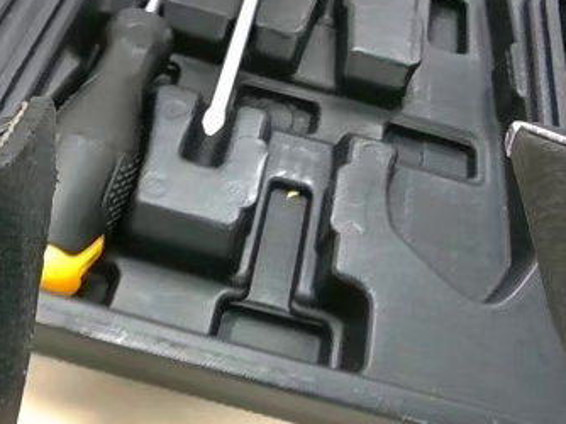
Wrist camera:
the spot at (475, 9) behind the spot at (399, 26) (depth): 1.3in
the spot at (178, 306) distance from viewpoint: 6.2in
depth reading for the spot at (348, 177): 6.7in
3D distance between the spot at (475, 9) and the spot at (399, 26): 1.9in
